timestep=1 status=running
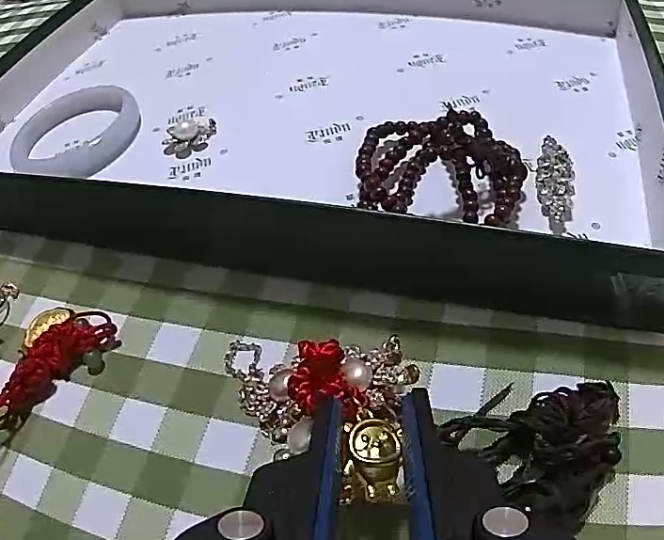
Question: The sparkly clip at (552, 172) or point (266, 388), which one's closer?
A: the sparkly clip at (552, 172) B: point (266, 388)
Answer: B

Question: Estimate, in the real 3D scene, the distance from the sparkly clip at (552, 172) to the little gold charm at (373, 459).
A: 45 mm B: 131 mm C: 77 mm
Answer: B

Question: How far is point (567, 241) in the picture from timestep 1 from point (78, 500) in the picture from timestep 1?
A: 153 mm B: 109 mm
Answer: A

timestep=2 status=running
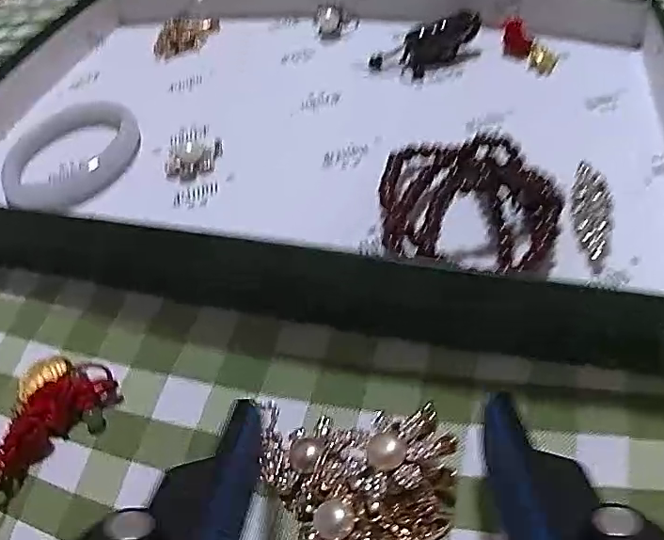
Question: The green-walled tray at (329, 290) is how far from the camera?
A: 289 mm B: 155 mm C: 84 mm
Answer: B

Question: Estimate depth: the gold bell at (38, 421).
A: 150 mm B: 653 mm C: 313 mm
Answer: A

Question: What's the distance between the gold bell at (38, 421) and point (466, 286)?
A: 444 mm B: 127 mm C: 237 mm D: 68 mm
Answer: B

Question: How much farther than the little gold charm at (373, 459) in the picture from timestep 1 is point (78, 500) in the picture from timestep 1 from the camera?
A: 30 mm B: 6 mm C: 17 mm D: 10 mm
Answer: A

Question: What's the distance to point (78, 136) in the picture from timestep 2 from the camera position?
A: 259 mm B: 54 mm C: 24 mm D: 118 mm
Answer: A

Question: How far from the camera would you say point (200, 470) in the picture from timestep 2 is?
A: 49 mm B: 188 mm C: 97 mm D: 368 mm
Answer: C

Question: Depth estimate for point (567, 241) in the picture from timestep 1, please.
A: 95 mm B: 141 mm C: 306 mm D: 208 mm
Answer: B

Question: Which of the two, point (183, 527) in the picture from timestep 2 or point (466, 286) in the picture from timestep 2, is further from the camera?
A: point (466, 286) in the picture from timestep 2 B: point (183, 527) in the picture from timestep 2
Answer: A

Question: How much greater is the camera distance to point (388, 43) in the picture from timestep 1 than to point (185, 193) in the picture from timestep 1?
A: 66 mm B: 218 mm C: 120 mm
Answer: C

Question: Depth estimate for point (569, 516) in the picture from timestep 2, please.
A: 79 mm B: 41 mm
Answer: A

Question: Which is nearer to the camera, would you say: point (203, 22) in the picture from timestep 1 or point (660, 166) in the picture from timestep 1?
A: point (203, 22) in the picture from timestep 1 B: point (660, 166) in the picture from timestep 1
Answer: B

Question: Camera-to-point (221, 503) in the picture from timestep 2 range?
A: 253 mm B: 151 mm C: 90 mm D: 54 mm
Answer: C

